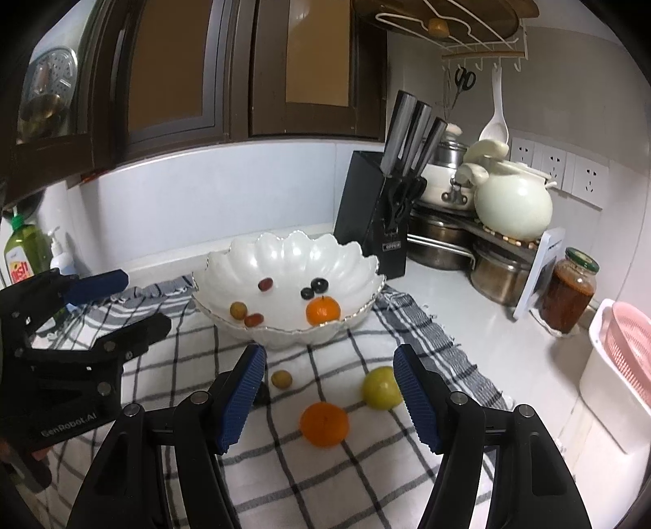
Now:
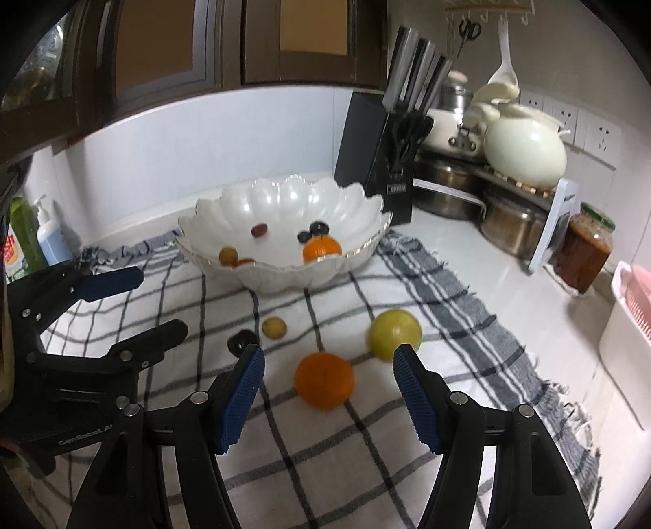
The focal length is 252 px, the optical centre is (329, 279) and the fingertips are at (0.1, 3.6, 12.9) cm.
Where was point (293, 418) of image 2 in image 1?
[299, 454]
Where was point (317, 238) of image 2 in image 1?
[319, 297]
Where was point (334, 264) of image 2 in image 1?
[334, 327]
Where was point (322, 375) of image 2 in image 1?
[322, 420]
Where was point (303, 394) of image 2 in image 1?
[306, 435]
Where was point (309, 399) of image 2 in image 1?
[312, 439]
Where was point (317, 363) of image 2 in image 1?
[319, 411]
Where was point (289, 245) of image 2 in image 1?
[293, 301]
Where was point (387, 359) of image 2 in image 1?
[377, 407]
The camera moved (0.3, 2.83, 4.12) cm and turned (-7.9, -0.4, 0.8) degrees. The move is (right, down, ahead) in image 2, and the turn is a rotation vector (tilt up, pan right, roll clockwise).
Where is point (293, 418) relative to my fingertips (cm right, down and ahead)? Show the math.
Match in image 1: (299, 454)
Lens distortion: too large to triangulate
Depth by eye ≈ 17.1 cm
Right of the camera ≈ -2.7 cm
Down from the camera ≈ 10.6 cm
Offset = (right, down, depth) - fingertips = (-2.7, 10.6, 17.1) - (0.1, 3.6, 12.9) = (-2.8, 7.0, 4.2) cm
If I closed now, would that point be between the fingertips? no
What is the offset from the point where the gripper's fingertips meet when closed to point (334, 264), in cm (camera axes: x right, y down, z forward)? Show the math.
Match in image 1: (334, 327)
Lens distortion: small
With the camera's turn undone = (334, 327) rotated by (7.9, 0.4, -0.8) degrees = (336, 292)
Shift in y = 292 - 264 = 28 px
Pixels from centre = 292 - 279 = 13 px
Depth = (focal length · move down - pixels from centre · move ahead) / shift = (252 · 2.83 - 13 · 4.12) / 28 = (713.16 - 53.56) / 28 = 659.6 / 28 = 23.6 cm
Right of the camera = (x - centre x) · depth / focal length = (334 - 329) · 23.6 / 252 = 0.5 cm
Down from the camera = (y - centre y) · depth / focal length = (264 - 279) · 23.6 / 252 = -1.4 cm
Offset = (right, down, depth) - fingertips = (0.5, -1.4, 23.6) - (0.1, 3.6, 12.9) = (0.4, -5.0, 10.7) cm
If I closed now, would that point be between the fingertips? no
